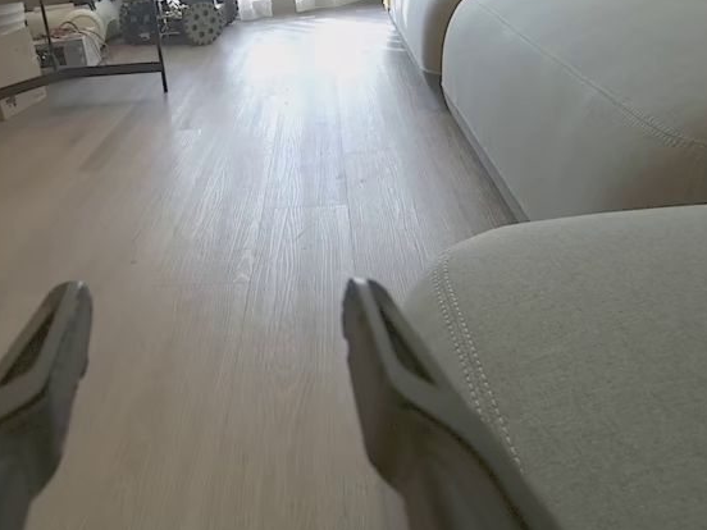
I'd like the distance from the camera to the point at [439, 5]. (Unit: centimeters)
Approx. 178.6 cm.
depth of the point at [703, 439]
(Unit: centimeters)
Approx. 32.2 cm.
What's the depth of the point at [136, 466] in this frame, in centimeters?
Approx. 77.2 cm.
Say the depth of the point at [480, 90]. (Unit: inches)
Approx. 52.2 in.
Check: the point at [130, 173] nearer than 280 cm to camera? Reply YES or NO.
YES.
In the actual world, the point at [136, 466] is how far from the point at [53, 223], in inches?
Approx. 32.0 in.
